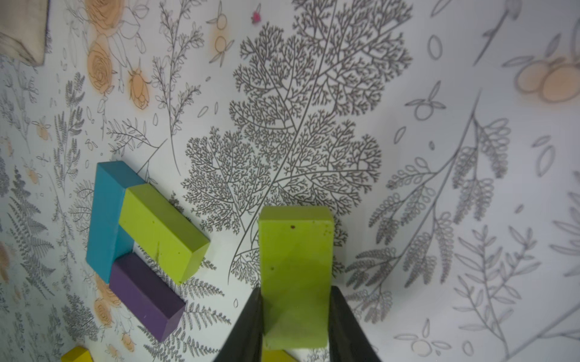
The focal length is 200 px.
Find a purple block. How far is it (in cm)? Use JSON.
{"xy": [140, 288], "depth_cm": 14.7}
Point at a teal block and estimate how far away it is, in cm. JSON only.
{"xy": [109, 239], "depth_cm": 14.8}
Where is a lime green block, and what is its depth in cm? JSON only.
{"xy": [297, 229], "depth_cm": 8.0}
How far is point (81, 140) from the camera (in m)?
0.163
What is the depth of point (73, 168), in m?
0.175
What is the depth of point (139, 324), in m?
0.185
